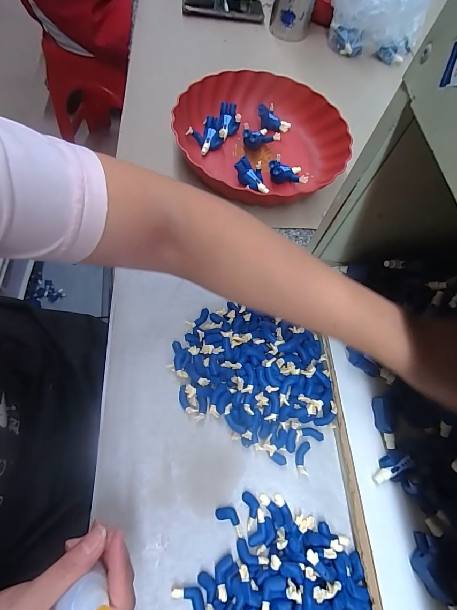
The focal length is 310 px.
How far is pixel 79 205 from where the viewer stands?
19.0 centimetres

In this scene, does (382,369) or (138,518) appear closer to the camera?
(138,518)

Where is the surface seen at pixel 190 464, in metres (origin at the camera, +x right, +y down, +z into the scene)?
(-0.036, 0.149, 0.287)

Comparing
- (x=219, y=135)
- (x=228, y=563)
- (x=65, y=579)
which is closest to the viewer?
(x=65, y=579)

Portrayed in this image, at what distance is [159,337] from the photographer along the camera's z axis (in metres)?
0.332

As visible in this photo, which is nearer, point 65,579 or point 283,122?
point 65,579

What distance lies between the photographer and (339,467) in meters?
0.302

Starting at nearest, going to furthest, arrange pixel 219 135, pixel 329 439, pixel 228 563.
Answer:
pixel 228 563
pixel 329 439
pixel 219 135

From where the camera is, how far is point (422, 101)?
18.8 cm

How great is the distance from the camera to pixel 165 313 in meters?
0.347

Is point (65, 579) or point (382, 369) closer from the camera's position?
point (65, 579)

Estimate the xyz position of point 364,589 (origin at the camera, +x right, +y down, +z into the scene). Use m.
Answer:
(0.112, 0.234, 0.253)

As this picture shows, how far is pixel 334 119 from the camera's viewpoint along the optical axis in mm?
453

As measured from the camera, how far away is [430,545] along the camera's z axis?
25.3cm

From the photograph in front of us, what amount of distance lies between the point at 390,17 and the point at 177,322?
63.5 cm

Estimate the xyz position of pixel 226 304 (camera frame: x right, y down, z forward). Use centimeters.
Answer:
(-0.3, 0.0, 35.1)

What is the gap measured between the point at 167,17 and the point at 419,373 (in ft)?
2.656

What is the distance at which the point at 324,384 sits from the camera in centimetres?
31.2

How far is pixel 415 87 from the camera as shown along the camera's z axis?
0.635ft

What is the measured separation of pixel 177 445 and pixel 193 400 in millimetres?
43

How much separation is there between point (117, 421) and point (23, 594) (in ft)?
0.414

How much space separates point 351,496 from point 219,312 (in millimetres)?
216

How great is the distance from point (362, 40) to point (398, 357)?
0.648m
